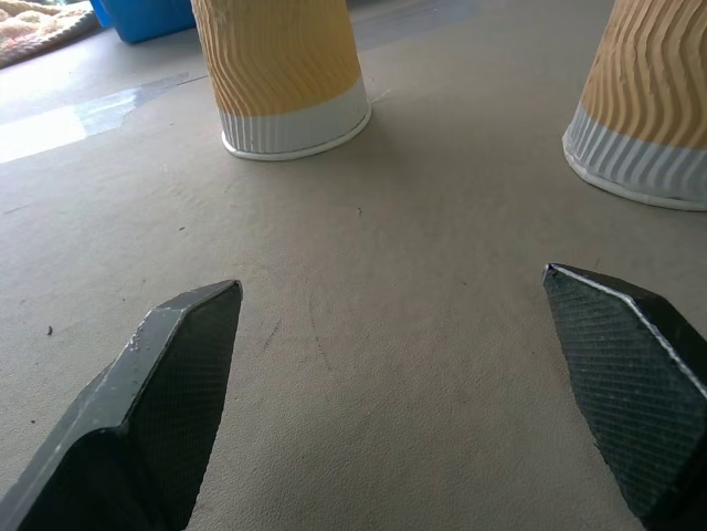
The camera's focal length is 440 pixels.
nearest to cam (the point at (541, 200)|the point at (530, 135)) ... the point at (541, 200)
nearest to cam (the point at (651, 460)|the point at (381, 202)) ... the point at (651, 460)
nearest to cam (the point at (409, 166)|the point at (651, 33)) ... the point at (651, 33)
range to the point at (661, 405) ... 6.3 centimeters
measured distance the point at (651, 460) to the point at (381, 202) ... 12.1 centimeters
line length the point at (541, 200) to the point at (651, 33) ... 5.7 centimeters
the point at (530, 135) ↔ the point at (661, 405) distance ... 14.9 centimeters
